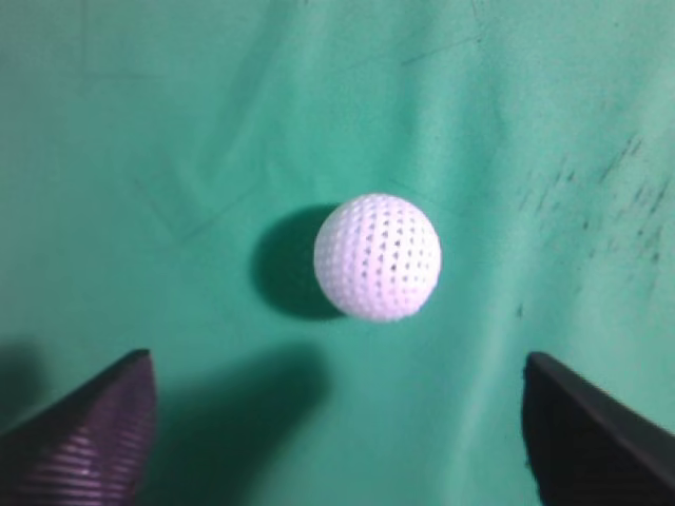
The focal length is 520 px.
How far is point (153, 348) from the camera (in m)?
0.19
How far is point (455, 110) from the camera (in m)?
0.19
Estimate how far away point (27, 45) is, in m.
0.19
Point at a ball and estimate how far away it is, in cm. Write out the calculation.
Location: (378, 257)
Opposite edges: (314, 257), (441, 257)
Size in pixels = 441 - 314 = 127 px
Physical size ≈ 3.8 cm
Distance from the camera = focal length · physical size / size in pixels = 520 · 3.8 / 127 = 15.6 cm
